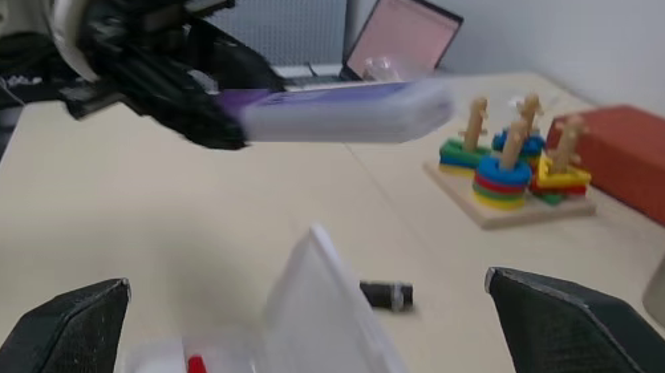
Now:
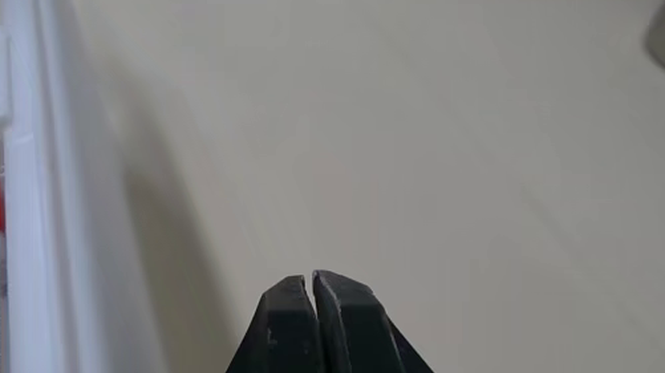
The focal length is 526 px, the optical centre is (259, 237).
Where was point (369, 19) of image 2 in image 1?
[442, 265]
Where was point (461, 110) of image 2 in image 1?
hidden
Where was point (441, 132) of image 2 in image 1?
[494, 354]
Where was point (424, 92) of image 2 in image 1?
[482, 323]
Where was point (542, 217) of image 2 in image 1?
out of view
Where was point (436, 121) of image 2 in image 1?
[491, 346]
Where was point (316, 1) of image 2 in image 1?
[404, 249]
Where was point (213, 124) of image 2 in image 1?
hidden
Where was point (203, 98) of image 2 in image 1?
hidden
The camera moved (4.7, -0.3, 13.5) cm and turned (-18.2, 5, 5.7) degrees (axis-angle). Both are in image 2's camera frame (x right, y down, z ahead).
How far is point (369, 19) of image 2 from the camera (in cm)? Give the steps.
Same point in image 1: (442, 265)
Lens distortion: small
Corrected for the turn = (442, 265) rotated by (18.2, -5, -5.7) degrees = (391, 80)
Parallax in y = 80 − 19 = 61 px
Pixels from centre = 80 − 237 = -157 px
Depth = (focal length × move down − pixels from centre × move ahead) ÷ parallax = (526 × (-0.3) − (-157) × 13.5) ÷ 61 = (-157.8 − (-2119.5)) ÷ 61 = 1961.7 ÷ 61 = 32.2 cm
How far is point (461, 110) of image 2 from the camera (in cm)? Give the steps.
Same point in image 1: hidden, so can't triangulate
Depth ≈ 26.5 cm
